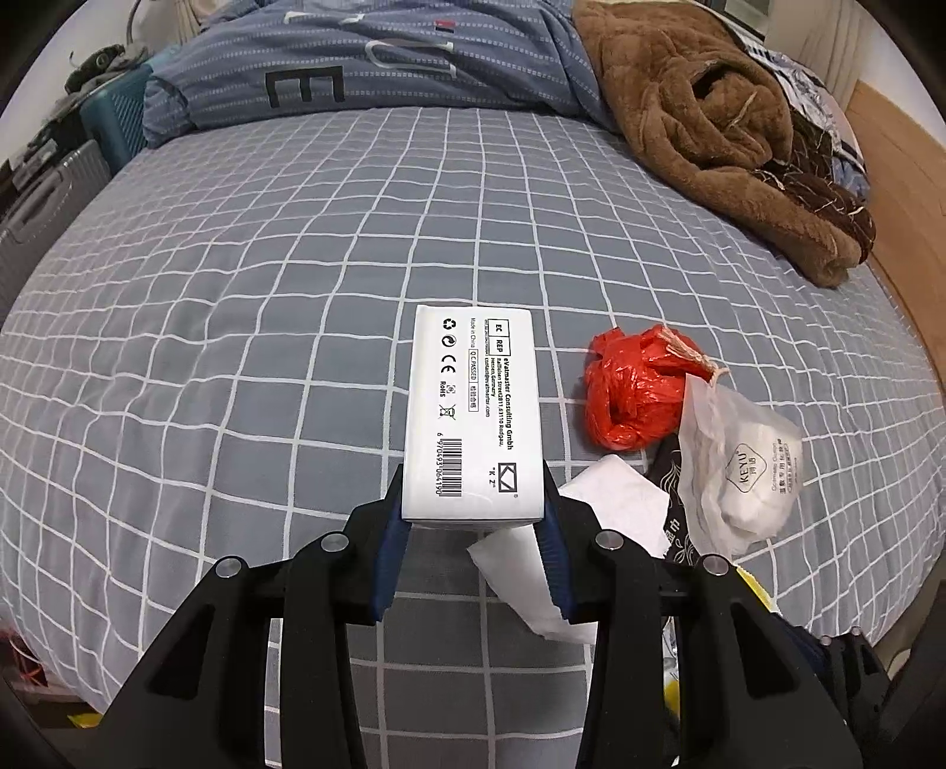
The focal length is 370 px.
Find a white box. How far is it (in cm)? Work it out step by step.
Position in the image: (473, 414)
Edges: (407, 414), (540, 418)
Apparent size = √((540 − 407)² + (418 − 414)²) = 133 px
Real size ≈ 3.8 cm
Distance = focal length × real size / apparent size = 370 × 3.8 / 133 = 10.6 cm
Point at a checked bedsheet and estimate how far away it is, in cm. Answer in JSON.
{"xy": [237, 296], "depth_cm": 22.8}
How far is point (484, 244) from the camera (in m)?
0.281
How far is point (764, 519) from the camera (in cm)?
14.5
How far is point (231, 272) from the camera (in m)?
0.241
